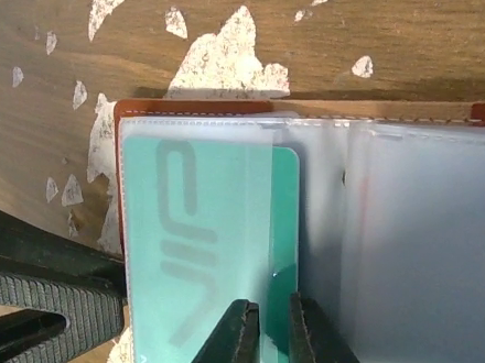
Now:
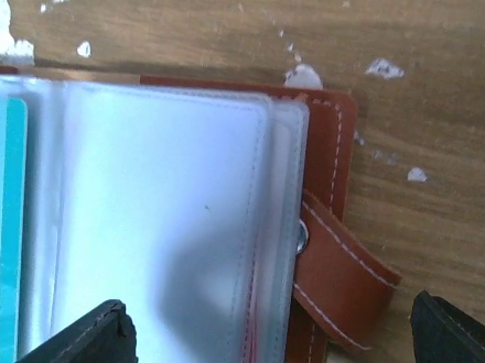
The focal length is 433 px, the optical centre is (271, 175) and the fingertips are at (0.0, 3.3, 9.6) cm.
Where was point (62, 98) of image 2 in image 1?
[337, 143]
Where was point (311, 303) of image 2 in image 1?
out of view
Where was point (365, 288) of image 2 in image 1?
out of view
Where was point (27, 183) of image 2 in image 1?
[300, 255]
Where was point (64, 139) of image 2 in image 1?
[346, 197]
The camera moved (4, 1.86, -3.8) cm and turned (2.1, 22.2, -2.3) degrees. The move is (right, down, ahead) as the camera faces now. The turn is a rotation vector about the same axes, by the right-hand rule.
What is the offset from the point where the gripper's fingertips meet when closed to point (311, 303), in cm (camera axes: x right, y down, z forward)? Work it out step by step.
Match in image 1: out of view, so can't triangulate
Estimated depth ≈ 10.2 cm
Right of the camera = (x − centre x) × depth / focal length = (311 − 271) × 10.2 / 433 = 0.9 cm
Down from the camera = (y − centre y) × depth / focal length = (303 − 175) × 10.2 / 433 = 3.0 cm
From the fingertips = (right, down, depth) − fingertips = (0.9, 3.0, 10.2) − (0.0, 3.3, 9.6) = (0.9, -0.3, 0.6) cm
Would the fingertips close on that exact spot? maybe
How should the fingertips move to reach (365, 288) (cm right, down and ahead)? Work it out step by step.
Match in image 1: out of view, so can't triangulate
Estimated depth ≈ 9.8 cm
Right of the camera = (x − centre x) × depth / focal length = (365 − 271) × 9.8 / 433 = 2.1 cm
Down from the camera = (y − centre y) × depth / focal length = (288 − 175) × 9.8 / 433 = 2.6 cm
From the fingertips = (right, down, depth) − fingertips = (2.1, 2.6, 9.8) − (0.0, 3.3, 9.6) = (2.1, -0.7, 0.2) cm
Would the fingertips close on that exact spot? maybe
